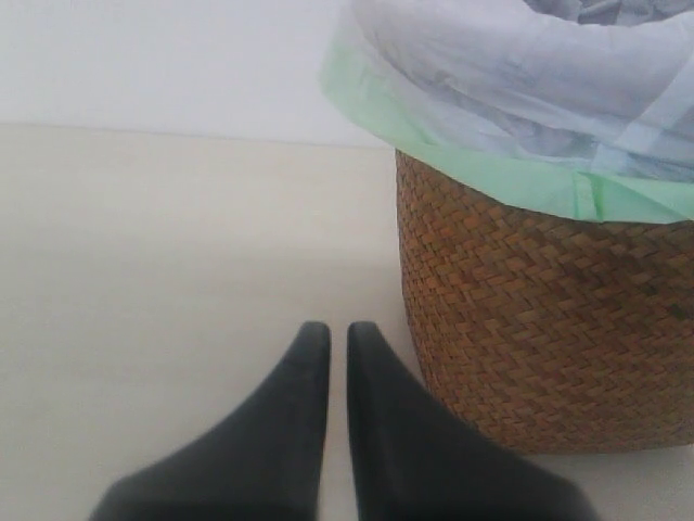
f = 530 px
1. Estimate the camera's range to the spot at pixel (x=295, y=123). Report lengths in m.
0.642 metres
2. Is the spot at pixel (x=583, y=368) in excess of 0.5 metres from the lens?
no
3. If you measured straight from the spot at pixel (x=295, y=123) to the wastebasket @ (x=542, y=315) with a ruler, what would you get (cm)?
46.8 centimetres
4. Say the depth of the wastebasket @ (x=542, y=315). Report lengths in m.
0.230 metres
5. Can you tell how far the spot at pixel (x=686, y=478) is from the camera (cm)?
30.2 centimetres
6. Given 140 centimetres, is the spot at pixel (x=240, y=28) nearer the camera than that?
yes
